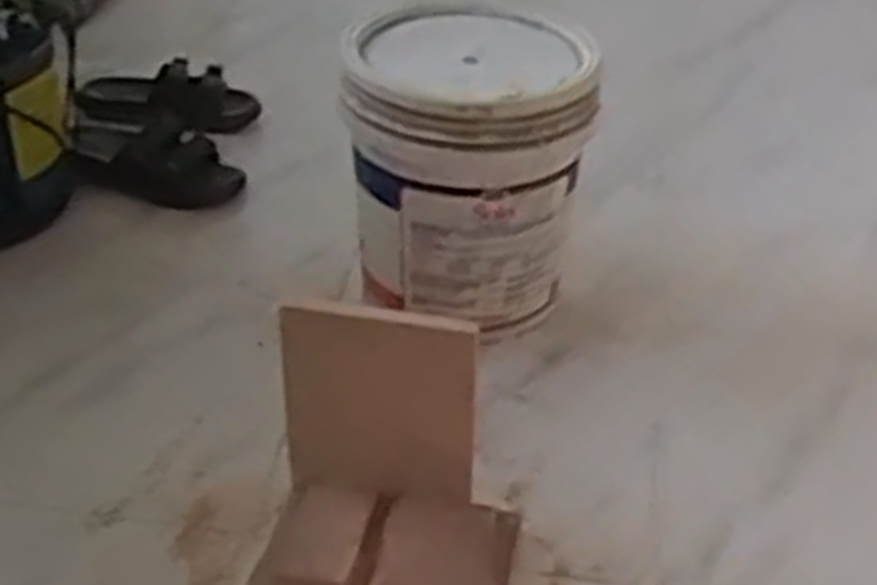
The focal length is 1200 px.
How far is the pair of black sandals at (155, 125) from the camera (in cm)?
171.6
